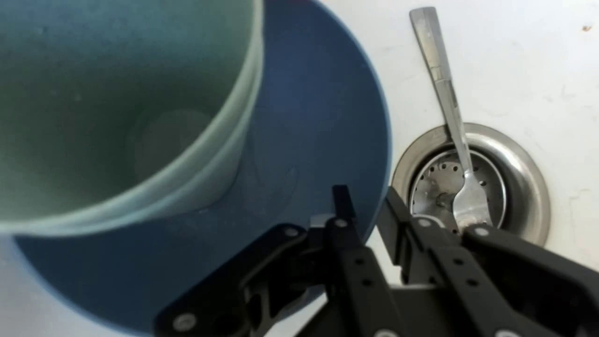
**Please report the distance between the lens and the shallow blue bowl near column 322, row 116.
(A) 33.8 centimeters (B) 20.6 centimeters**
B

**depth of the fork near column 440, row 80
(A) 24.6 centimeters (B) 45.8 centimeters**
A

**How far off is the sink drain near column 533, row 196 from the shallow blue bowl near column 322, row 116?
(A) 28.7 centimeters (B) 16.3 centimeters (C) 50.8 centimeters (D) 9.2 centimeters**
B

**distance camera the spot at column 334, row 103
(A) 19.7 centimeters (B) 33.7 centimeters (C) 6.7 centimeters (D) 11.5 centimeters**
A

